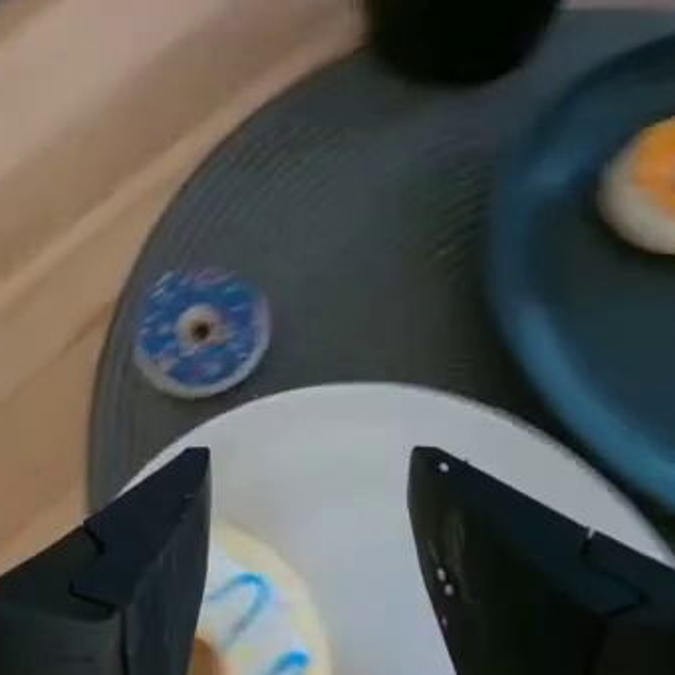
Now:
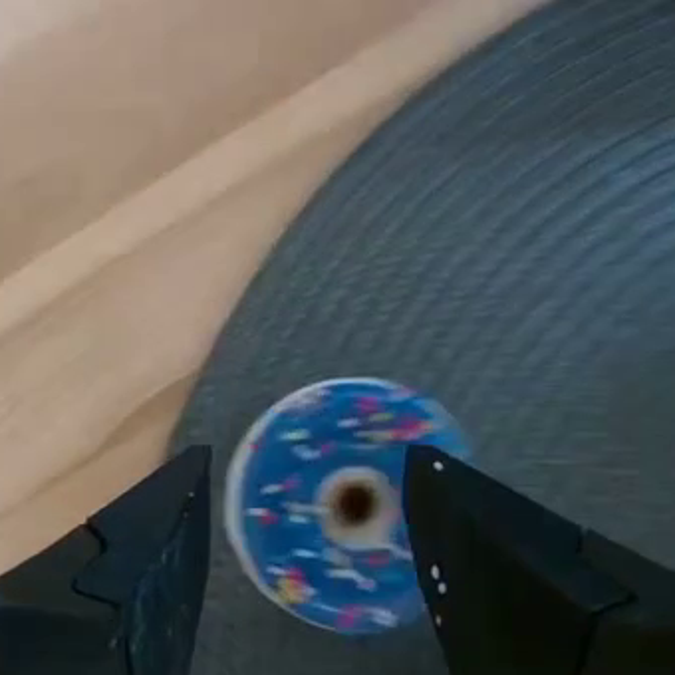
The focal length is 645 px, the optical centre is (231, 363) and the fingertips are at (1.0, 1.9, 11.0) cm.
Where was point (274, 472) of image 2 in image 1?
[150, 310]
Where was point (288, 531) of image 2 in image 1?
[162, 337]
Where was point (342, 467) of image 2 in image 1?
[192, 305]
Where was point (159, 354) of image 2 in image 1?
[99, 291]
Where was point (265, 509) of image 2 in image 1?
[148, 328]
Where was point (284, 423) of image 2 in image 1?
[157, 288]
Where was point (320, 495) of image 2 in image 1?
[180, 322]
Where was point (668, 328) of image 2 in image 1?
[365, 231]
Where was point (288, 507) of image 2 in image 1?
[160, 325]
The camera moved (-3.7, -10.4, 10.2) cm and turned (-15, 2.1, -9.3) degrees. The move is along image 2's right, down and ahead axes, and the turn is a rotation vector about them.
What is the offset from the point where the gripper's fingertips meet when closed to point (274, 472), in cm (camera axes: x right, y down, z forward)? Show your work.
Match in image 1: (150, 310)
Lens distortion: small
With the camera's turn undone = (150, 310) rotated by (15, -2.1, 9.3) degrees = (145, 116)
Shift in y = 116 − 472 = -356 px
Pixels from centre = 116 − 363 = -247 px
Depth = (focal length × move down − pixels from centre × move ahead) / shift = (645 × (-10.4) − (-247) × 10.2) / (-356) = (-6708 − (-2519.4)) / (-356) = -4188.6 / (-356) = 11.8 cm
Right of the camera = (x − centre x) × depth / focal length = (274 − 231) × 11.8 / 645 = 0.8 cm
Down from the camera = (y − centre y) × depth / focal length = (472 − 363) × 11.8 / 645 = 2.0 cm
From the fingertips = (right, down, depth) − fingertips = (0.8, 2.0, 11.8) − (1.0, 1.9, 11.0) = (-0.2, 0.1, 0.8) cm
If I closed now, would that point be between the fingertips? maybe
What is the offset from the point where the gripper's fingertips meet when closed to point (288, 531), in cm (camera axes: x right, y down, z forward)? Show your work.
Match in image 1: (162, 337)
Lens distortion: small
With the camera's turn undone = (162, 337) rotated by (15, -2.1, 9.3) degrees = (154, 149)
Shift in y = 149 − 531 = -382 px
Pixels from centre = 149 − 363 = -214 px
Depth = (focal length × move down − pixels from centre × move ahead) / shift = (645 × (-10.4) − (-214) × 10.2) / (-382) = (-6708 − (-2182.8)) / (-382) = -4525.2 / (-382) = 11.8 cm
Right of the camera = (x − centre x) × depth / focal length = (288 − 231) × 11.8 / 645 = 1.0 cm
Down from the camera = (y − centre y) × depth / focal length = (531 − 363) × 11.8 / 645 = 3.1 cm
From the fingertips = (right, down, depth) − fingertips = (1.0, 3.1, 11.8) − (1.0, 1.9, 11.0) = (0.0, 1.2, 0.8) cm
If I closed now, would that point be between the fingertips? maybe
